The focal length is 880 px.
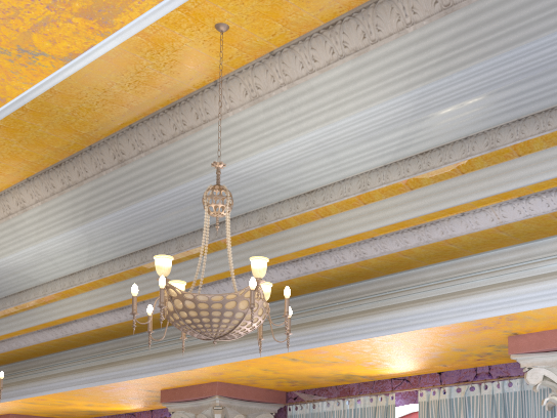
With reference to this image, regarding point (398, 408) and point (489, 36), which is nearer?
point (489, 36)

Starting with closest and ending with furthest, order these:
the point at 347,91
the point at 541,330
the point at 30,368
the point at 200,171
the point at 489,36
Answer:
1. the point at 489,36
2. the point at 347,91
3. the point at 541,330
4. the point at 200,171
5. the point at 30,368

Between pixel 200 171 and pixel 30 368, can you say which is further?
pixel 30 368

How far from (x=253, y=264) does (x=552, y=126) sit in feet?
6.57

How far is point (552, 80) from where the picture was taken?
5.46 metres

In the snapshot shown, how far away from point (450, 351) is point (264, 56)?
3.01 m

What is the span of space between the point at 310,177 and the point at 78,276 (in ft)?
11.2

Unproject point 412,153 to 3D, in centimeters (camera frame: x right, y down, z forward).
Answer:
(93, -37, 628)

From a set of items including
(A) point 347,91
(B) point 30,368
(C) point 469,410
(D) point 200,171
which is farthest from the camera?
(B) point 30,368

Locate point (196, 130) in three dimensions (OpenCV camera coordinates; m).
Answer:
(-0.63, -0.57, 7.15)

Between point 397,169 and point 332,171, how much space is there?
23.6 inches

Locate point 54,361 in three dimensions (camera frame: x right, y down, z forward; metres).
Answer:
(-2.85, 1.92, 11.23)

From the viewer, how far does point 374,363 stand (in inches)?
326

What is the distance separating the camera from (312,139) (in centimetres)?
656

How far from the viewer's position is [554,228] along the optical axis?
6194 millimetres

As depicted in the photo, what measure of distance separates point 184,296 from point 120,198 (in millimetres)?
2925

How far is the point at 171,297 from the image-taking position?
5323mm

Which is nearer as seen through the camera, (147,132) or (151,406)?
(147,132)

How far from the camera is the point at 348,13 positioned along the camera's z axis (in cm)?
594

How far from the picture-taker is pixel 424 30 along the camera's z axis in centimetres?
564

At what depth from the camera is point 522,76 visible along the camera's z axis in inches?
218

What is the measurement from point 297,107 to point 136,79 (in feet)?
4.15

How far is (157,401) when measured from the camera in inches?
442
